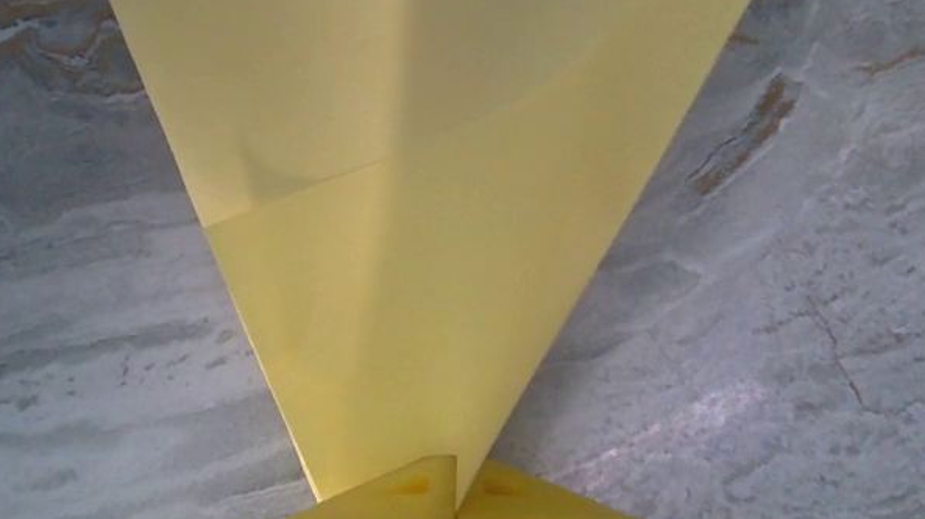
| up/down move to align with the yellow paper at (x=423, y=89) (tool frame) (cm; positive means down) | -6 |
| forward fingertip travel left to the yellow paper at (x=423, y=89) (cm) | 2 |
